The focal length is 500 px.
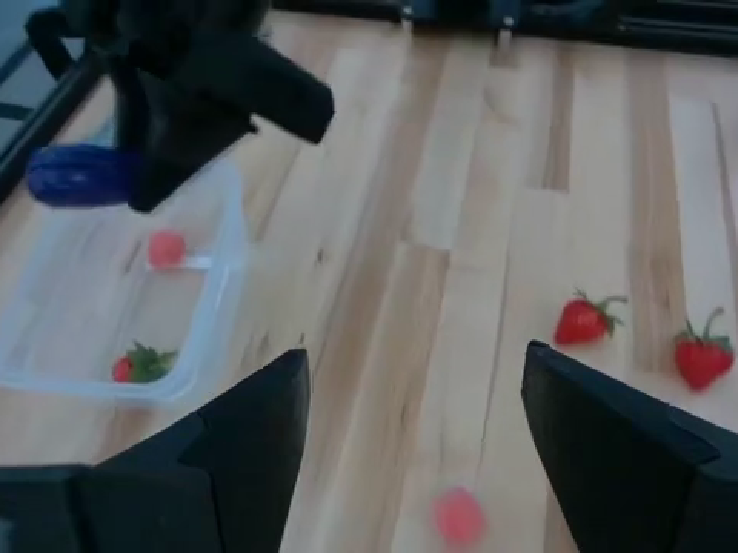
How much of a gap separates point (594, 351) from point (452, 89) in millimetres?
295

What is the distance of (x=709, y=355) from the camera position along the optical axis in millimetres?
320

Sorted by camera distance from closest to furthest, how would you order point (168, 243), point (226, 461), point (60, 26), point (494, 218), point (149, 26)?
point (226, 461), point (149, 26), point (168, 243), point (494, 218), point (60, 26)

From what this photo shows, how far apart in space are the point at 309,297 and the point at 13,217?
11.25 inches

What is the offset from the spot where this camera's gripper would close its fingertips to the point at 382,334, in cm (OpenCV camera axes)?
(0.0, 2.2, 25.8)

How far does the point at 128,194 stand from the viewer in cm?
26.1

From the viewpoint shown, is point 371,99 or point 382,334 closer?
point 382,334

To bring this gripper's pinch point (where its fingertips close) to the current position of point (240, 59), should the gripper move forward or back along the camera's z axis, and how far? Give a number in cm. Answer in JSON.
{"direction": "forward", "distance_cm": 9.2}

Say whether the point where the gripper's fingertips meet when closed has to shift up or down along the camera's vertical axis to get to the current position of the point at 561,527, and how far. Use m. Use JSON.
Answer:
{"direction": "down", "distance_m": 0.131}

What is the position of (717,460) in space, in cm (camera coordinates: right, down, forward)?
(4.1, 2.2, 5.9)

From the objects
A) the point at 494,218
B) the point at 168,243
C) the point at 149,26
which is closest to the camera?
the point at 149,26

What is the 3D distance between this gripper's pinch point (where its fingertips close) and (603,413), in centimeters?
4.4

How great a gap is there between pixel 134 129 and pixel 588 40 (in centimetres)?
48.2

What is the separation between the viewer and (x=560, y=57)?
526mm

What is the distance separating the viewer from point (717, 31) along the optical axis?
0.51m

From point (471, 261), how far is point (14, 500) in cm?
37.9

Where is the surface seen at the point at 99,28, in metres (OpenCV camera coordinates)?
(-0.144, -0.132, 0.264)

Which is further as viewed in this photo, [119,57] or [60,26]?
[60,26]

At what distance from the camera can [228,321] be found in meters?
0.38

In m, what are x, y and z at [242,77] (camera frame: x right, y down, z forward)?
(-0.052, -0.081, 0.203)

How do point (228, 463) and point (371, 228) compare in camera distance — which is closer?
point (228, 463)

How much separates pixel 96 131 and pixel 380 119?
27.7cm

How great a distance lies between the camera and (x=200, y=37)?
22.9cm

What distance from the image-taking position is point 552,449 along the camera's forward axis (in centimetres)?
9.1

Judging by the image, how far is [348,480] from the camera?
315mm

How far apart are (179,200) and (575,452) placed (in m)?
0.42

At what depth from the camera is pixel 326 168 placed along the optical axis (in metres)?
0.46
